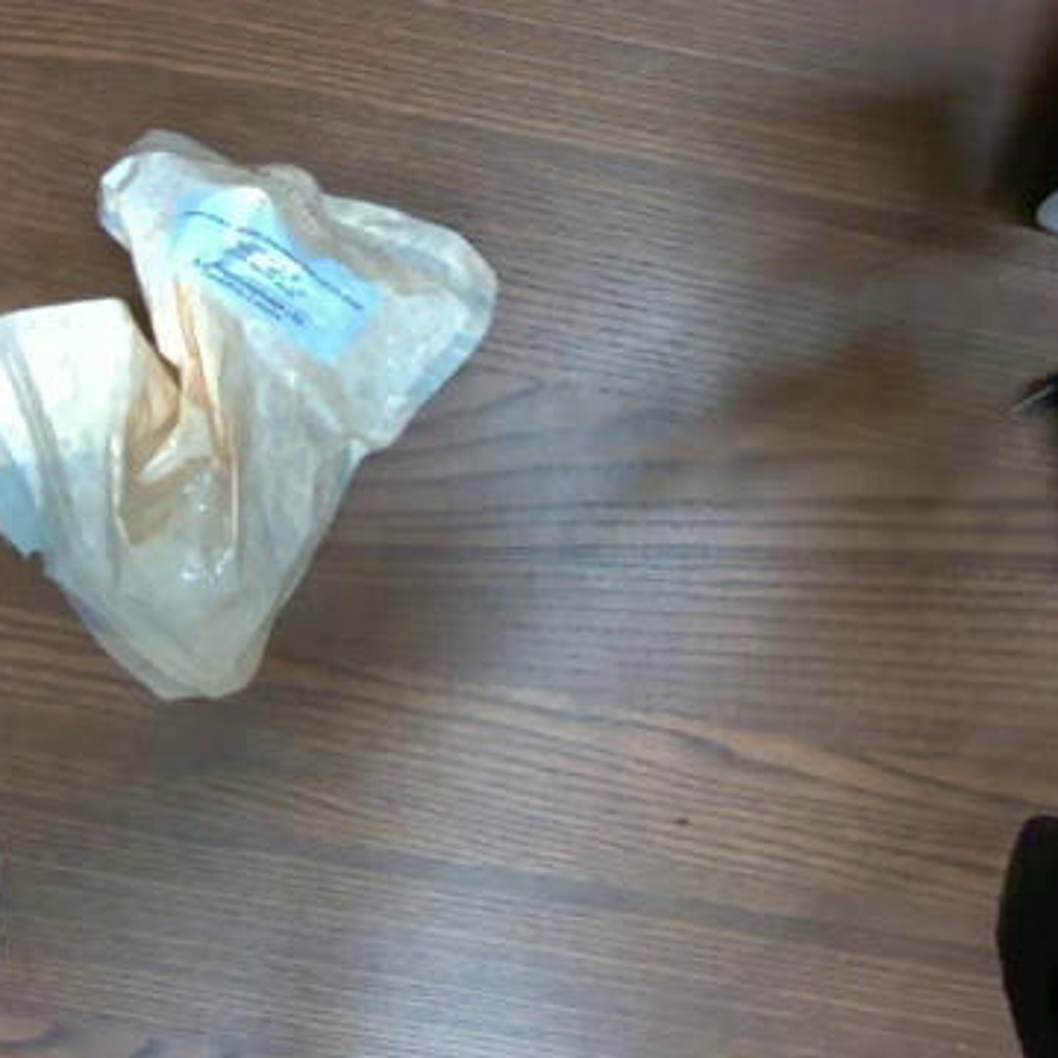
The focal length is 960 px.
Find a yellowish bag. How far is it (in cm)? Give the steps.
Location: (166, 459)
Endpoints: (51, 574), (316, 186)
Size in pixels = √((316 - 51)² + (574 - 186)²) = 470 px
True size ≈ 15.9 cm
Depth = focal length × true size / size in pixels = 960 × 15.9 / 470 = 32.5 cm
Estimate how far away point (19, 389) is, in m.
0.292
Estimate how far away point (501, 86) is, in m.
0.362
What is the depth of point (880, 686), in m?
0.387
